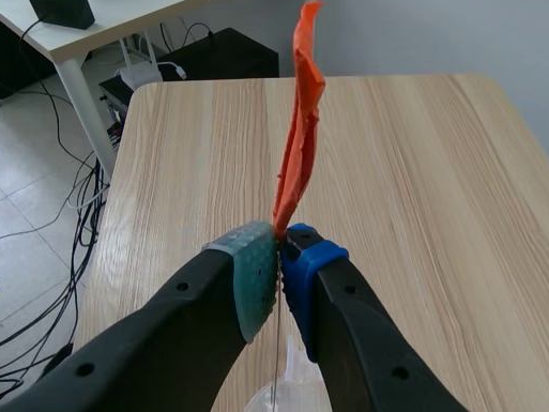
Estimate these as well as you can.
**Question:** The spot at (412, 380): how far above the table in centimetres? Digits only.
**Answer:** 33.7

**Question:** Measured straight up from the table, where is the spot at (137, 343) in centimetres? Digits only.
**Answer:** 33.3

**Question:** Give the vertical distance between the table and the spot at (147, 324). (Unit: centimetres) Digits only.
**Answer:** 33.0

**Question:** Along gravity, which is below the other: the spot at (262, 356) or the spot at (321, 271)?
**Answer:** spot at (262, 356)

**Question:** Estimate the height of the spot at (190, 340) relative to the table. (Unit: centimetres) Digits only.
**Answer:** 32.1

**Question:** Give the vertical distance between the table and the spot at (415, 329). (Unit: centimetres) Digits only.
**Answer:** 0.0

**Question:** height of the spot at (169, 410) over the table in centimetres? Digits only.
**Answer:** 31.9

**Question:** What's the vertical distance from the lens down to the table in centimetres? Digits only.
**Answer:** 40.1

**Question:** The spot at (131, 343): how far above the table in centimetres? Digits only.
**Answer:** 33.3

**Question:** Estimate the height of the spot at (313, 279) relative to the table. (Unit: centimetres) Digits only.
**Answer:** 31.5

